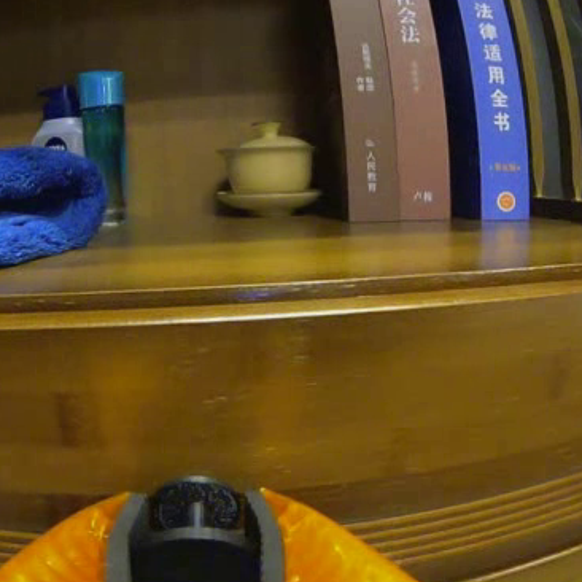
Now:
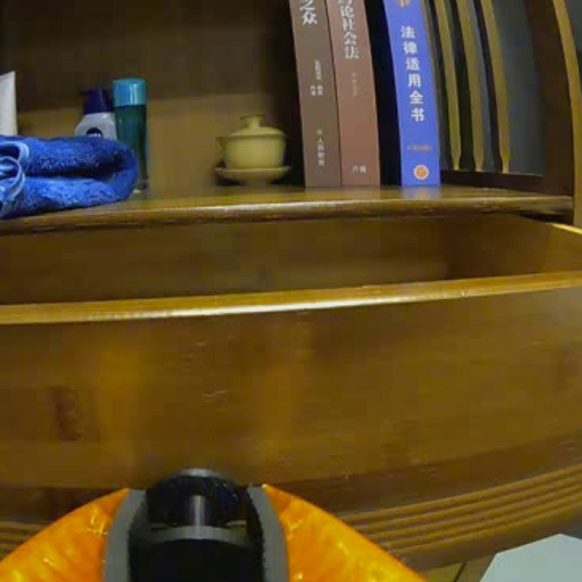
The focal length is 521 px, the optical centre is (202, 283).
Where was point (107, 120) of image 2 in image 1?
[72, 127]
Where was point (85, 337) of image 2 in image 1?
moved
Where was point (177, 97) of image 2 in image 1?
[166, 98]
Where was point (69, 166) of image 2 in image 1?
out of view
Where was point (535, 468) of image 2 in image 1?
moved
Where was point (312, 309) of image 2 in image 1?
moved
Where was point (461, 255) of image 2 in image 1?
hidden
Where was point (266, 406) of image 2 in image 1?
moved
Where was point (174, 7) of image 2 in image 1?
out of view
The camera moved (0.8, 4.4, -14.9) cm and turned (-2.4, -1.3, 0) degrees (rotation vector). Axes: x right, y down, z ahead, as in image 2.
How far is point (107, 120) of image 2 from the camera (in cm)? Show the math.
Match in image 1: (72, 127)
Lens distortion: too large to triangulate
Depth by eye ≈ 55.7 cm
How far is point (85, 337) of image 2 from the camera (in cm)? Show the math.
Match in image 1: it moved, so can't triangulate
Depth by eye ≈ 13.1 cm
